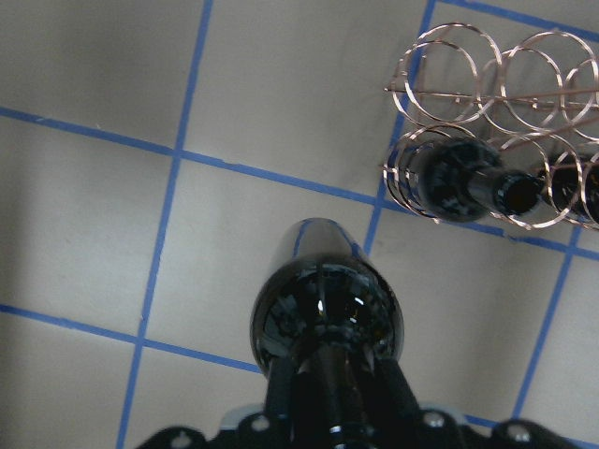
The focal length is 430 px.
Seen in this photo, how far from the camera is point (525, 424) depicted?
0.346ft

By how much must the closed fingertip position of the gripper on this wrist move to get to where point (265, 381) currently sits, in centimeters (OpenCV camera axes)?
(-6.1, 14.1, 38.7)

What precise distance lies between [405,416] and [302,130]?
1.373 feet

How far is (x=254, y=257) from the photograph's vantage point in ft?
1.721

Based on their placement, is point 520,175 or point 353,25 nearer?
point 520,175

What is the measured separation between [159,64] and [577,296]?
1.865 ft

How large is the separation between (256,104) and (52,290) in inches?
13.39

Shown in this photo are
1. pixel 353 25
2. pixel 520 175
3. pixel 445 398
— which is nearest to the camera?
pixel 520 175

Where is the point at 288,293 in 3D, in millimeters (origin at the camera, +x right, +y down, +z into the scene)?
(-7, 32, 192)

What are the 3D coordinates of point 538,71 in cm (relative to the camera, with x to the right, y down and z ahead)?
(26.5, -17.1, 49.0)

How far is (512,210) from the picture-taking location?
10.34 inches

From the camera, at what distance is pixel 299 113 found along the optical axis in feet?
1.643

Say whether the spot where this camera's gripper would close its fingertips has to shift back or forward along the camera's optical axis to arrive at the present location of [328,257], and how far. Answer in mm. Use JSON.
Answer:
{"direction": "forward", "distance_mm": 46}

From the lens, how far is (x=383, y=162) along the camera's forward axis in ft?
1.662

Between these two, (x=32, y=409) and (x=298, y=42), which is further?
(x=32, y=409)

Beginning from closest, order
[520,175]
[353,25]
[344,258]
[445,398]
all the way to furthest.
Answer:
[344,258] < [520,175] < [353,25] < [445,398]

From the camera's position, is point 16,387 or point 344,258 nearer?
point 344,258

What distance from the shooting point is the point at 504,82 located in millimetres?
492

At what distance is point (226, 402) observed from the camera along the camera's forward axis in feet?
1.806

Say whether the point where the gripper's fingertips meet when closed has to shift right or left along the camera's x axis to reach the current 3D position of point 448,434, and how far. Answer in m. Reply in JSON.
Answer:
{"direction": "right", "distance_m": 0.025}

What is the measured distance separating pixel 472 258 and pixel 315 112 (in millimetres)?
255

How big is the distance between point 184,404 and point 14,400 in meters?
0.222

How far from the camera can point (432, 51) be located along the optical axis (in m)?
0.489

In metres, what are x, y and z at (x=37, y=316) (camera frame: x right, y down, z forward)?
(-0.334, 0.119, 0.539)

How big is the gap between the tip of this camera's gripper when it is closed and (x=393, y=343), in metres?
0.043

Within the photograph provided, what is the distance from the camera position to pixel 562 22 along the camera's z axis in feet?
1.583

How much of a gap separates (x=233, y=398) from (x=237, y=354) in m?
0.058
